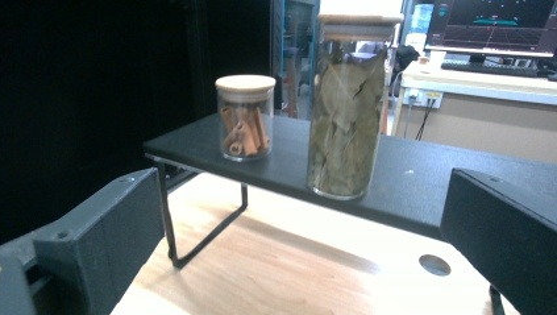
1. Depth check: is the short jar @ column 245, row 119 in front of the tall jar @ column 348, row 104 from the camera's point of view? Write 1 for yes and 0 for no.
0
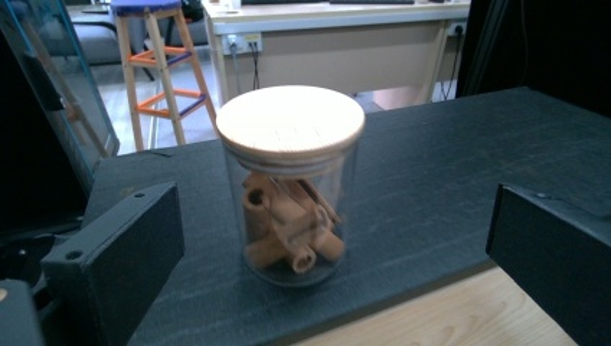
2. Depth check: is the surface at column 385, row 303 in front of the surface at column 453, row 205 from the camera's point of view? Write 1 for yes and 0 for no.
1
